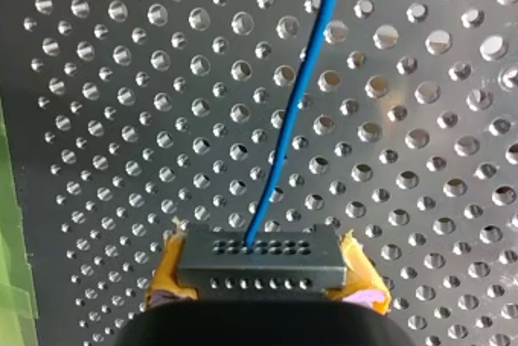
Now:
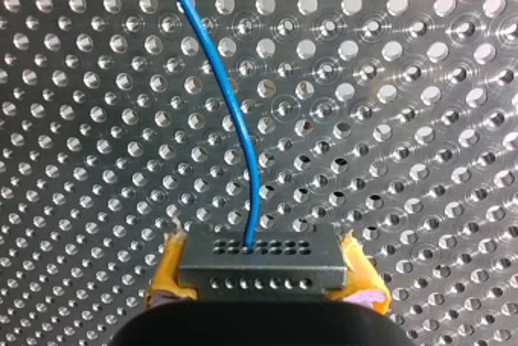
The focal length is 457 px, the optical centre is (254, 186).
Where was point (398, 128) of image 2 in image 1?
out of view
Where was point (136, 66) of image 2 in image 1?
out of view
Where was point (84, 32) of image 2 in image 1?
out of view
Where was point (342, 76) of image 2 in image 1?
out of view
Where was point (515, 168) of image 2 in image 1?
out of view
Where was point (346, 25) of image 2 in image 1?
out of view
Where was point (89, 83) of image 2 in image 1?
out of view
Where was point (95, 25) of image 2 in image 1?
out of view
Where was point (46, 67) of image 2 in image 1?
out of view
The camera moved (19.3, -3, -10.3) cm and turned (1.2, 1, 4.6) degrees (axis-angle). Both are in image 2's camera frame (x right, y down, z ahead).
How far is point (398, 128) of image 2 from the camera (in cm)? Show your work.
In image 1: out of view, so can't triangulate
Depth by eye ≈ 23.1 cm
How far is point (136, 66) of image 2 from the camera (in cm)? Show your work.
In image 1: out of view, so can't triangulate
Depth by eye ≈ 25.0 cm
